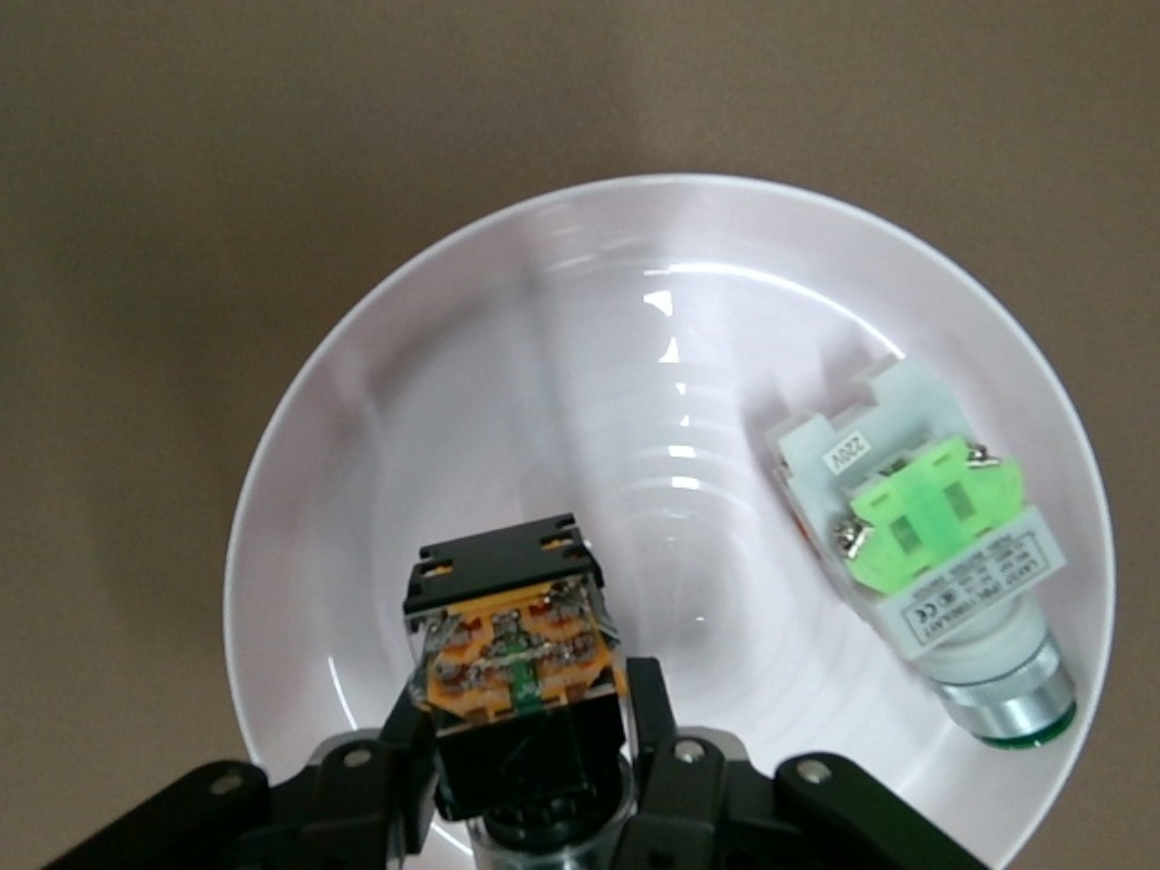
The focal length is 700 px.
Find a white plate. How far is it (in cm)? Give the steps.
Location: (589, 354)
Edge pixels: (260, 448), (1111, 551)
Span in pixels = √((1111 − 260)² + (551 − 448)²) = 857 px
Physical span ≈ 17.3 cm
Distance = focal length × physical span / span in pixels = 700 × 17.3 / 857 = 14.1 cm
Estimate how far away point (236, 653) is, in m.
0.14
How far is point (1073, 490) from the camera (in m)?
0.14
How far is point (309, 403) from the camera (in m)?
0.14
